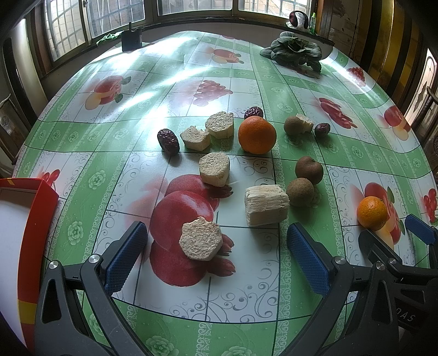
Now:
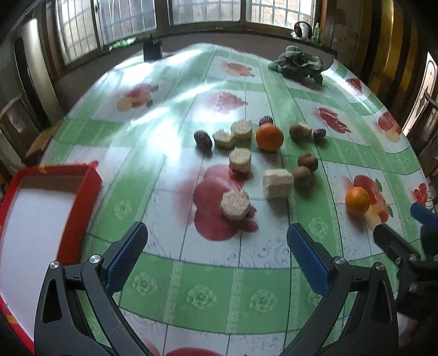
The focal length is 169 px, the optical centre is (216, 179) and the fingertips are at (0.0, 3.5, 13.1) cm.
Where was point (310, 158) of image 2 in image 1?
[313, 164]
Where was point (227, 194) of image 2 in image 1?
[189, 226]
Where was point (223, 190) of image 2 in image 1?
[187, 214]
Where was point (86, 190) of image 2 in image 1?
[39, 208]
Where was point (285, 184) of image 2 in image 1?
[276, 209]
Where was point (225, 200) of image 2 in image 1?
[185, 235]
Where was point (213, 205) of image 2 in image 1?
[174, 236]
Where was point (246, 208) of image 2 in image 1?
[215, 247]
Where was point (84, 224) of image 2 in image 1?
[42, 248]
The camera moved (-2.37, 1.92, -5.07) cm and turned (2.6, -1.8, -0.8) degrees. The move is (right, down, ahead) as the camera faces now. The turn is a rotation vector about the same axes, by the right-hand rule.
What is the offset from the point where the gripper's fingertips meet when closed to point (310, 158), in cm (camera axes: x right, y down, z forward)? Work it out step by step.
Match in image 1: (313, 164)
Lens distortion: too large to triangulate
Depth ≈ 17.0 cm
Right of the camera ≈ 10.7 cm
Down from the camera ≈ -2.4 cm
Offset = (right, down, depth) - fingertips = (10.7, -2.4, 17.0) - (0.0, 3.5, 13.1) = (10.7, -5.9, 3.9) cm
Would closing now pinch that exact spot? no
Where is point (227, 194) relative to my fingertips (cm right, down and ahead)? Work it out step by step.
Match in image 1: (189, 226)
Lens distortion: small
Without the rotation = (189, 226) rotated by (-2.6, 1.8, 0.8) degrees = (193, 234)
Disparity in y = 234 - 194 = 40 px
Pixels from centre = 234 - 179 = 55 px
Depth = (focal length * move down - pixels from centre * move ahead) / disparity = (169 * 1.92 - 55 * (-5.07)) / 40 = (324.48 - (-278.85)) / 40 = 603.33 / 40 = 15.1 cm
Right of the camera = (x - centre x) * depth / focal length = (227 - 216) * 15.1 / 169 = 1.0 cm
Down from the camera = (y - centre y) * depth / focal length = (194 - 179) * 15.1 / 169 = 1.3 cm
Offset = (right, down, depth) - fingertips = (1.0, 1.3, 15.1) - (0.0, 3.5, 13.1) = (1.0, -2.2, 2.0) cm
Would closing now pinch that exact spot? no
